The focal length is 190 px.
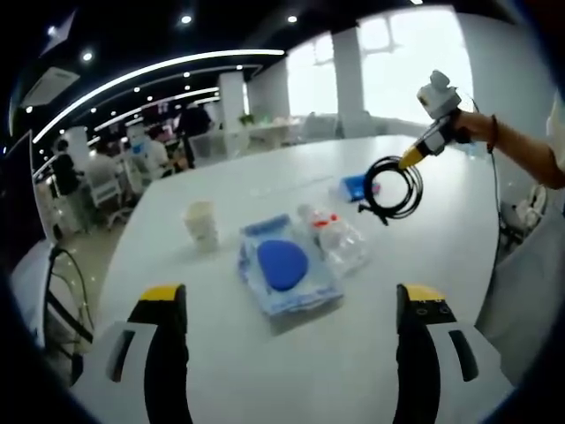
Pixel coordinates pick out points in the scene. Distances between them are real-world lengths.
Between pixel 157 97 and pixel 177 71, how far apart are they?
5.071 ft

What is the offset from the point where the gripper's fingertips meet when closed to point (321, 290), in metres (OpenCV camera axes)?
(0.045, 0.059, 0.103)

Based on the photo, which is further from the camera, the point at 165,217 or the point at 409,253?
the point at 165,217

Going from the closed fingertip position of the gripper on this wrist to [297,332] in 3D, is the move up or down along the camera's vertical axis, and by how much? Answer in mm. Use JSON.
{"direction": "down", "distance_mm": 100}

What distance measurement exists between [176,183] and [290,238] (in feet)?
2.29

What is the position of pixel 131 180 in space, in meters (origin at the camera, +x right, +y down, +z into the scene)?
(-2.601, -0.429, 2.247)

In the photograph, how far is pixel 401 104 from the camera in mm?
1916

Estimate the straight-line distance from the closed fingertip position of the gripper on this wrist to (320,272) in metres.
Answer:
0.16

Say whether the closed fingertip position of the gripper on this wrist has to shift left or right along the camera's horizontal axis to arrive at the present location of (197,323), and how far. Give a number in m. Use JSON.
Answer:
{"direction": "left", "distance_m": 0.123}

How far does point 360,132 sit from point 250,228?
152.4 cm

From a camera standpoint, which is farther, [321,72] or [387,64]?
[321,72]

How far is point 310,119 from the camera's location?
2.51 m

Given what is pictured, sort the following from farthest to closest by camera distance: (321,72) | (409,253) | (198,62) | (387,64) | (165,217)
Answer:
(198,62), (321,72), (387,64), (165,217), (409,253)

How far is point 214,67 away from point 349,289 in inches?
222.55

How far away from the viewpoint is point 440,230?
31.1 cm

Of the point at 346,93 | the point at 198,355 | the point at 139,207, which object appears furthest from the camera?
the point at 346,93

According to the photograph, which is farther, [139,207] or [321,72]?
[321,72]

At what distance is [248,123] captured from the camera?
10.803 ft

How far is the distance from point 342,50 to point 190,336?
364.7 centimetres

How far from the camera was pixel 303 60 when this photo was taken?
3.21 meters

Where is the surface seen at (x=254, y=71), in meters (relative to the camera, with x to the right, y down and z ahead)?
(-1.124, -4.321, 4.762)

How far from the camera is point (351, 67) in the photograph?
2.30 meters

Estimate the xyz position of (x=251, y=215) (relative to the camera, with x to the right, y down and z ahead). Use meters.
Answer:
(-0.093, 0.020, 0.443)

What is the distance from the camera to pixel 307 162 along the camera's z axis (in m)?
0.81

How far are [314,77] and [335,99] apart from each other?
2.555 feet

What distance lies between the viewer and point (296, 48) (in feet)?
10.51

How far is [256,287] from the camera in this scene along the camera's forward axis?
24.4 cm
